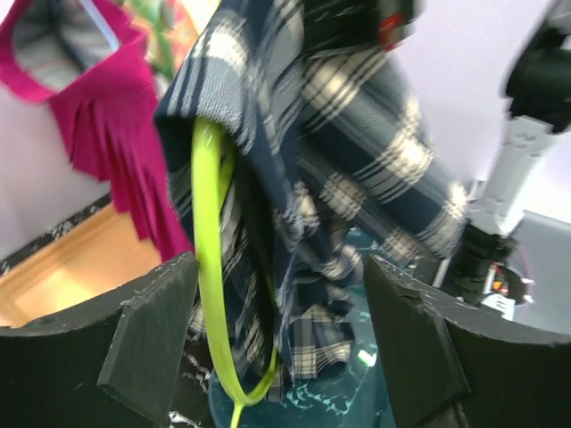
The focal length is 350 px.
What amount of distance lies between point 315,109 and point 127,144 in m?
0.32

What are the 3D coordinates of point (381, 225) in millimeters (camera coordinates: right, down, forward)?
(77, 6, 284)

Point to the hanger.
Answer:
(212, 267)

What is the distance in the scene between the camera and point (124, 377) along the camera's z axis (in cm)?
8.0

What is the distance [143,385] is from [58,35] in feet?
1.96

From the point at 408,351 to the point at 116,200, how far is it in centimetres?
71.4

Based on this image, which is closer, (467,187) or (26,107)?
(26,107)

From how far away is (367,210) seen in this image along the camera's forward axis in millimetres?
276

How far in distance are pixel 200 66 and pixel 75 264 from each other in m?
0.67

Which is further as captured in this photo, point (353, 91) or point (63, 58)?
point (63, 58)

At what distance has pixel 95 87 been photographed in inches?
14.03

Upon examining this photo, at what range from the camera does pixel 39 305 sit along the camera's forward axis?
59.8cm

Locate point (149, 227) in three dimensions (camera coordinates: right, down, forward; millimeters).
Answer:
(-271, 21, 685)

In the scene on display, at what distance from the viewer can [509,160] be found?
440 mm

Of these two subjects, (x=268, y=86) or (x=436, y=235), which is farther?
(x=436, y=235)

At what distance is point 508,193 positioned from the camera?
469mm

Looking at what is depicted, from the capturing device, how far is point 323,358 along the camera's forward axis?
507 millimetres

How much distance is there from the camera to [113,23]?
17.14 inches
